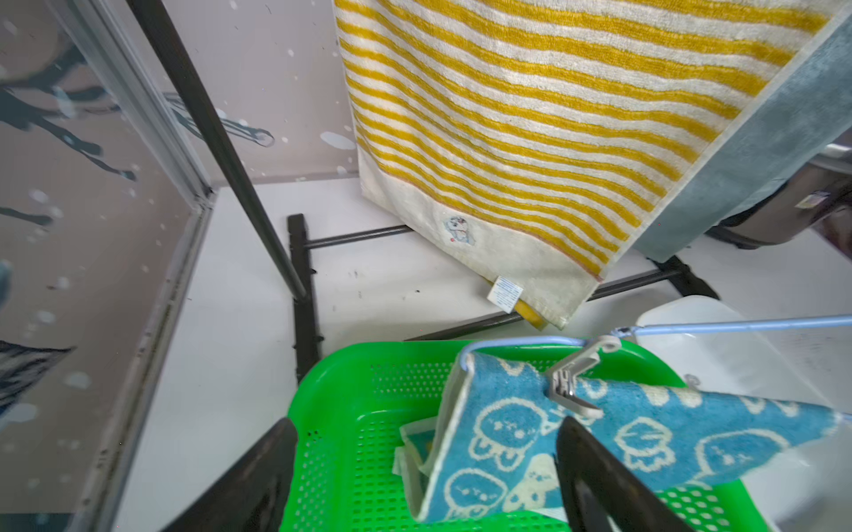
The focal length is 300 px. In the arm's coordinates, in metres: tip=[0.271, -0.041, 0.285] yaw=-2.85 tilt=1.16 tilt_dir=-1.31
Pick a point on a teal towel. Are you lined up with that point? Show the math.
Teal towel: pixel (644, 438)
Where the gripper would land, going straight down: (409, 494)
Error right in the image ≈ 0.149 m
Error up in the image ≈ 0.018 m
Image right, in the arm's axes = (cos(yaw), sin(yaw)) = (cos(-2.85), sin(-2.85)) = (-0.958, -0.287)
Image up, in the arm's axes = (-sin(yaw), cos(yaw)) = (0.287, -0.958)
Move = error right × image right + error up × image up = 0.149 × (-0.958, -0.287) + 0.018 × (0.287, -0.958) = (-0.138, -0.060) m
New position = tip + move = (0.271, -0.041) + (-0.138, -0.060) = (0.133, -0.101) m
Distance to move = √((-0.138)² + (-0.060)²) = 0.150 m
Lined up (within 0.02 m)? 0.150 ≥ 0.02, so no
